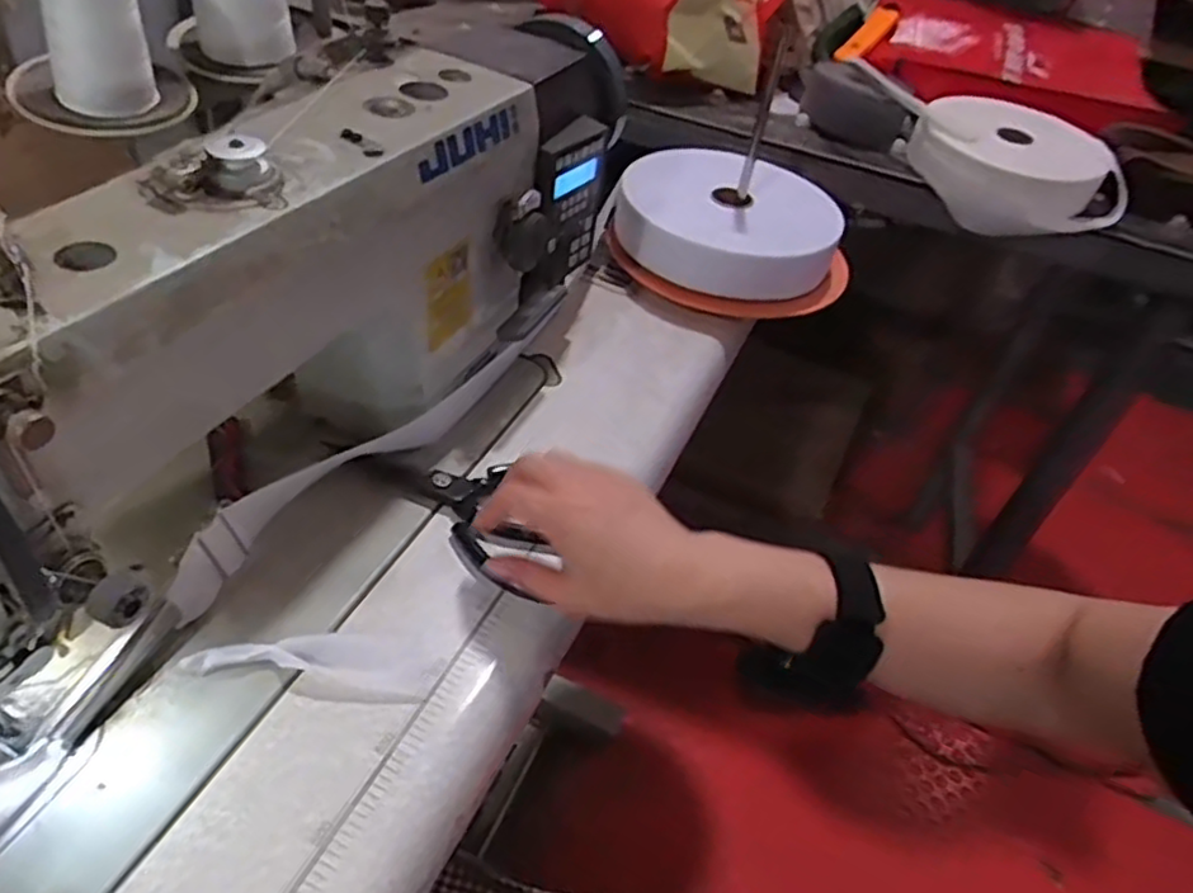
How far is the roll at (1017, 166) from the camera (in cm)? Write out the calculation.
Opposite edges: (909, 165), (1119, 165)
Real size ≈ 22.2 cm
Size in the image = 1119 - 909 = 210 px
Focal length ≈ 800 px
Distance = focal length × real size / size in the image = 800 × 22.2 / 210 = 84.6 cm
